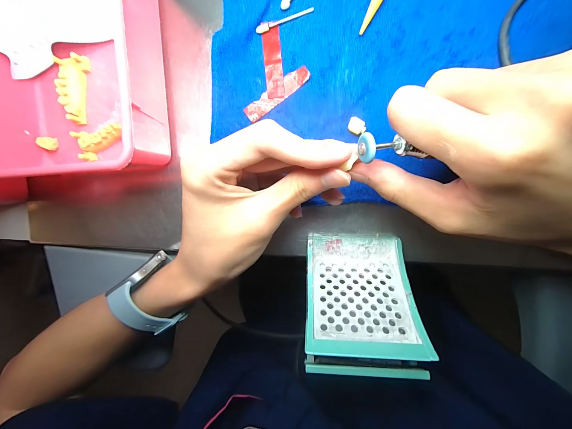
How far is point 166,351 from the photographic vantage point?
280 millimetres

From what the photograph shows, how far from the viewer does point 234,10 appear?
0.636ft

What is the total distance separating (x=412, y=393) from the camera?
0.730 feet

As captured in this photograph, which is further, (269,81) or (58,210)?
(58,210)

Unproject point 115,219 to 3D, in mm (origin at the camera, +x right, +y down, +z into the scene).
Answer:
(-243, 8, 344)

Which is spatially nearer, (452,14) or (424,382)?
(452,14)

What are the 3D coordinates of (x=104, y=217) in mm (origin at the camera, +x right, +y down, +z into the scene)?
(-243, 4, 325)

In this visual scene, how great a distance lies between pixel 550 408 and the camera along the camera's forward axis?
183 mm

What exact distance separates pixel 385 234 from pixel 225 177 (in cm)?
14.2

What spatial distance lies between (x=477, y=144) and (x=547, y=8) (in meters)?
0.184

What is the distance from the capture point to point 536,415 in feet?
0.602

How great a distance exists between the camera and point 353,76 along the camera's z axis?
7.46 inches

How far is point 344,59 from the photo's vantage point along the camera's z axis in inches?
7.45

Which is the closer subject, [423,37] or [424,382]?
[423,37]

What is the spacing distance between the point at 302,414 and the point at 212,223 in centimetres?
19.1

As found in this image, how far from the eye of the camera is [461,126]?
3.77 inches

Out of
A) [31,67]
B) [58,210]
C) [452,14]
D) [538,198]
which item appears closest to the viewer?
[538,198]

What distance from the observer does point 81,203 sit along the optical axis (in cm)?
28.2

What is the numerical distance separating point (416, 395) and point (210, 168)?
264 millimetres

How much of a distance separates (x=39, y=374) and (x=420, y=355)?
31.4cm

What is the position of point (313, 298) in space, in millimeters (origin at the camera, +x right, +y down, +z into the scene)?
(20, 61, 175)

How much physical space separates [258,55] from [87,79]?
154 mm

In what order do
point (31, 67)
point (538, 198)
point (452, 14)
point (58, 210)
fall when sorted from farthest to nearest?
point (58, 210), point (31, 67), point (452, 14), point (538, 198)
